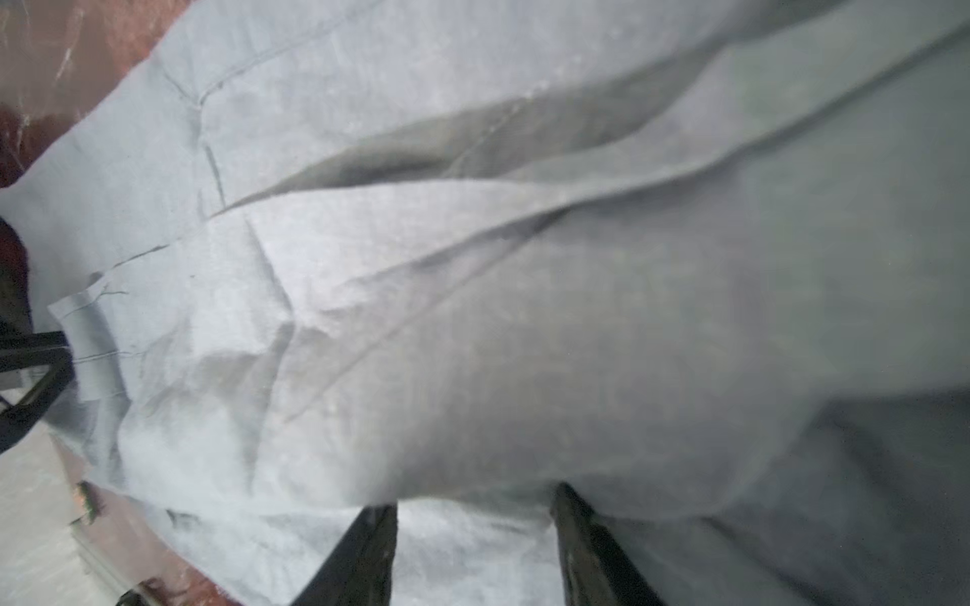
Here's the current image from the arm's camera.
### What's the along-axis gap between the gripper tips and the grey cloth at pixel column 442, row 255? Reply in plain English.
The gripper's remaining advance to be level with the grey cloth at pixel column 442, row 255 is 2.3 cm.

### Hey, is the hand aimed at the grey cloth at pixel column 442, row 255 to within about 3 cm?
nope

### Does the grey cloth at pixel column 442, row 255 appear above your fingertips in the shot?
Yep.

